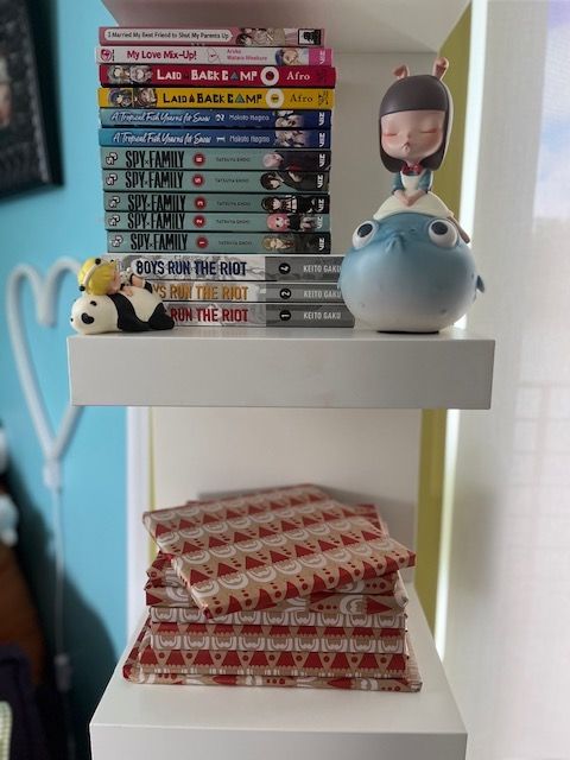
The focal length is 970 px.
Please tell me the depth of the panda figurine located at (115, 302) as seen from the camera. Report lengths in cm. 80.3 cm
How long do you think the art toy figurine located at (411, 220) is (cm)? 21.0 cm
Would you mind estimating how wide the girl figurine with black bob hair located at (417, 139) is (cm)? 5.5 cm
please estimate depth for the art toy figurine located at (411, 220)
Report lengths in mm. 803 mm
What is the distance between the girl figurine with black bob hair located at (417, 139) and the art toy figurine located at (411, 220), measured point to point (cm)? 6.9 cm
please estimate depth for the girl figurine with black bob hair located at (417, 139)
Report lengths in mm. 810 mm
